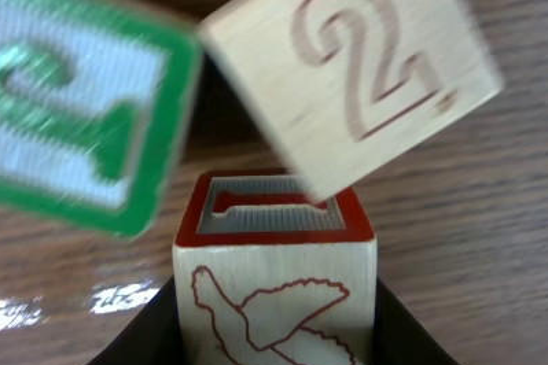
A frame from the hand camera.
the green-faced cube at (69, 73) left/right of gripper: left
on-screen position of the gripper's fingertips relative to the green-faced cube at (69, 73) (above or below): below
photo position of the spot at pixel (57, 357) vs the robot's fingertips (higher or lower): lower
